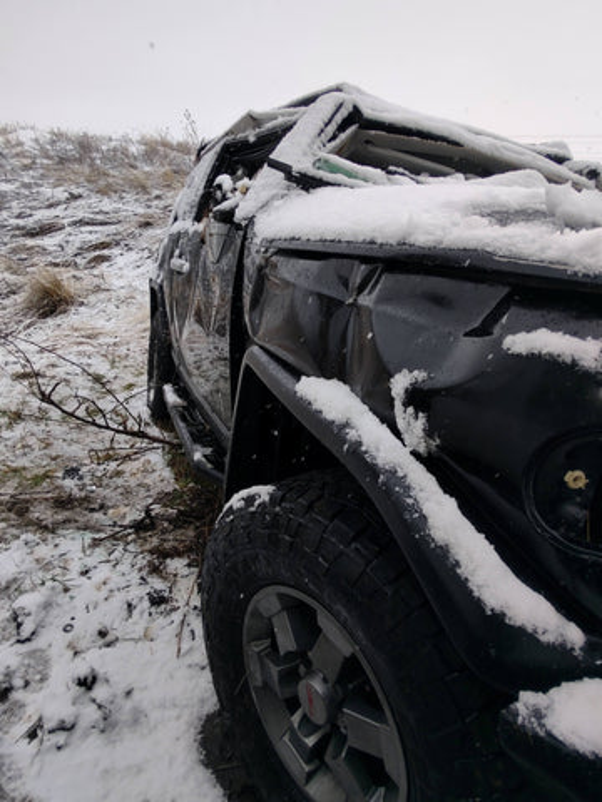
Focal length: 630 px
What's the dry grass seen at (49, 293)'s width (millimetres)?
=> About 416 mm, judging by the image.
Guess the length of the wheel center cap. Report lengths in millimetres.
=> I'd say 89 mm.
110 mm of clearance, enough for the wheel rim spoke seen at (372, 736)?
=> Yep.
I'd like to know which is nearer the camera: the wheel rim spoke seen at (372, 736) or the dry grass seen at (49, 293).
=> It's the wheel rim spoke.
What's the span of the wheel rim spoke seen at (372, 736) along its longest direction (millimetres)?
=> Probably 158 mm.
For this image, determine the depth of the wheel center cap. Report lengths in millimetres.
=> Close to 1057 mm.
